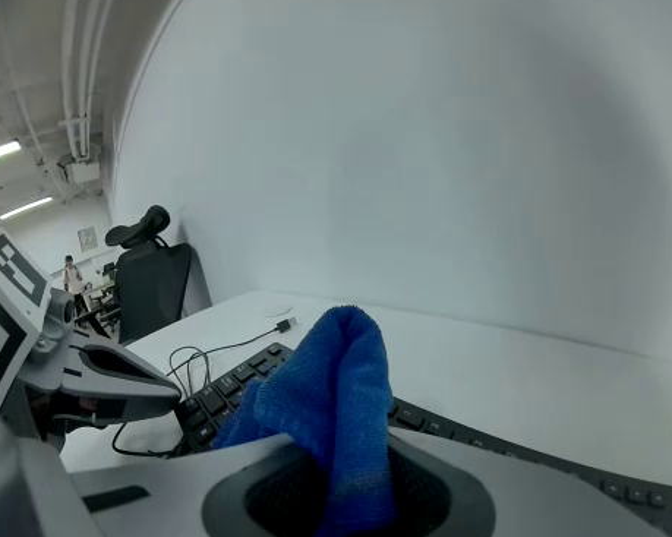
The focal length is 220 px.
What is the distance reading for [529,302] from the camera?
0.218m

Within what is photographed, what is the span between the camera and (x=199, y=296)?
2.978ft

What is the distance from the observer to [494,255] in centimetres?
24.2

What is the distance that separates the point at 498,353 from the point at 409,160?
0.889 ft

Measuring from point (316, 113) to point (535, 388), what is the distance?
483 millimetres

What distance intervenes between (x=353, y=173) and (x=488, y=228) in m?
0.218

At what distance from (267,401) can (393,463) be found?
0.175 feet

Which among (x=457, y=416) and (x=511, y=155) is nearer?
(x=457, y=416)

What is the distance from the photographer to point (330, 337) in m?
0.094

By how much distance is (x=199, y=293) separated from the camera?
899 millimetres

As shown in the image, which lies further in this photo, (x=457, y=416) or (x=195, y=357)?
(x=195, y=357)

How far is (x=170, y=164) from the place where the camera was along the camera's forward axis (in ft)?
2.625

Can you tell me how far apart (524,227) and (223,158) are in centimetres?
66.1

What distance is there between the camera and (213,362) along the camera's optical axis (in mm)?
270

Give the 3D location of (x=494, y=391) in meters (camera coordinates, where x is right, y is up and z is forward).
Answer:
(0.141, -0.105, 0.148)

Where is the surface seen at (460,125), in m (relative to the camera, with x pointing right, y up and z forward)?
(0.148, 0.185, 0.235)

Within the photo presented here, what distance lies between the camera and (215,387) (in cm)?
17.9

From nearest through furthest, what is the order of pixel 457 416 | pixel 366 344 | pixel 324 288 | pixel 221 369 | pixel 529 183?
pixel 366 344 → pixel 457 416 → pixel 529 183 → pixel 221 369 → pixel 324 288

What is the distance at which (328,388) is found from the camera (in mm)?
82

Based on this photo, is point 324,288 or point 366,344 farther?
point 324,288

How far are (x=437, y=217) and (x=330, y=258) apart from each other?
0.686 feet

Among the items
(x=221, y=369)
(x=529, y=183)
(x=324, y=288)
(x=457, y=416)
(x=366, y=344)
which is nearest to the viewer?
(x=366, y=344)

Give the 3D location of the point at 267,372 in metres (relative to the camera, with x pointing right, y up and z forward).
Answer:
(-0.068, -0.098, 0.194)
